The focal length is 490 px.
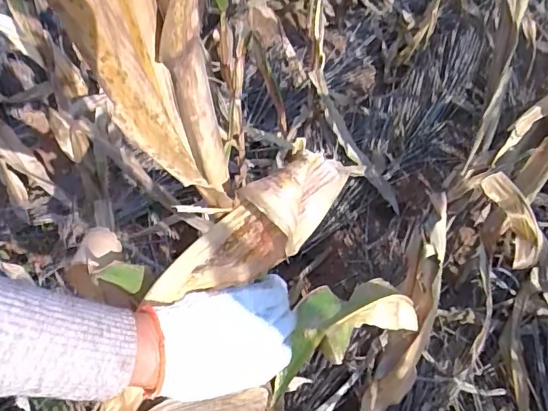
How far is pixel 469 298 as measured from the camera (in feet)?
4.88

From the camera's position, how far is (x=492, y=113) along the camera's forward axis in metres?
0.62

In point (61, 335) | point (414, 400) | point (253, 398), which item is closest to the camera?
point (61, 335)

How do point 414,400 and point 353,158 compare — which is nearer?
point 414,400

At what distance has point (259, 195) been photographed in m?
0.28

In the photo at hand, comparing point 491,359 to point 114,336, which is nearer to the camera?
point 114,336

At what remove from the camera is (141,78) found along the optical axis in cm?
22.7

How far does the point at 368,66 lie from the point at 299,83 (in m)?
0.39

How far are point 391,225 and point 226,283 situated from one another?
1322 mm

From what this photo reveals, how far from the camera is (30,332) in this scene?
0.905ft

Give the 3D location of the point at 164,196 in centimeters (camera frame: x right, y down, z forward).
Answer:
(-25.9, -2.2, 117.4)

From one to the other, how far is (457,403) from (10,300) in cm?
123.6

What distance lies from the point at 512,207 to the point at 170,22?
71.4 centimetres

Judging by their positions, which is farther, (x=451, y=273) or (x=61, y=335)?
(x=451, y=273)

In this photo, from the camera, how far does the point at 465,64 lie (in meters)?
1.99

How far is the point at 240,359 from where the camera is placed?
37.8 centimetres

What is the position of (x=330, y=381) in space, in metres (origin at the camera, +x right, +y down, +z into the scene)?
(0.136, 0.421, 1.179)

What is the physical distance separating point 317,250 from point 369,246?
17.5 centimetres

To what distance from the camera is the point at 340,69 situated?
7.324 feet

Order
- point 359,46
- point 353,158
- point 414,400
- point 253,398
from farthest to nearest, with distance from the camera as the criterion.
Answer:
point 359,46 → point 353,158 → point 414,400 → point 253,398

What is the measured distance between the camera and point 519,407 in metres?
1.22

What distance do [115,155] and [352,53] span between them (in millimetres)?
1595

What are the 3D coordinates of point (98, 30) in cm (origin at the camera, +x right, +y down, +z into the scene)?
(-6.8, -6.8, 19.1)
